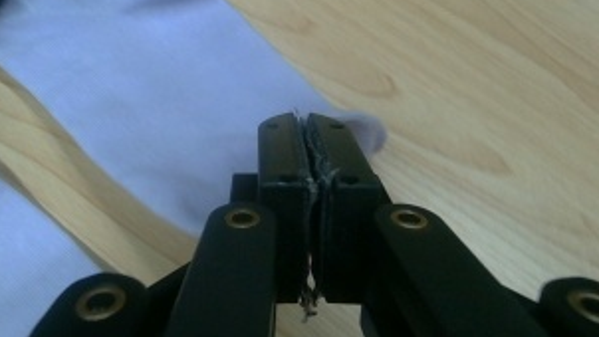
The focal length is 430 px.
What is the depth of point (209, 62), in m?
0.165
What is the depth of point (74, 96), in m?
0.157
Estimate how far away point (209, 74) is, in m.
0.163
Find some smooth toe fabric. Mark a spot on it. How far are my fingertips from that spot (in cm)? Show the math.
Where the fingertips would meet: pixel (291, 157), depth ≈ 11.2 cm
Smooth toe fabric: pixel (116, 32), depth ≈ 16.6 cm
Ahead = object depth - fingertip depth = 16.6 - 11.2 = 5.4 cm
Right of the fingertips ≈ -6.3 cm
Down from the fingertips ≈ -4.5 cm
Distance = √(ahead² + right² + down²) = √(5.4² + (-6.3)² + (-4.5)²) = 9.4 cm
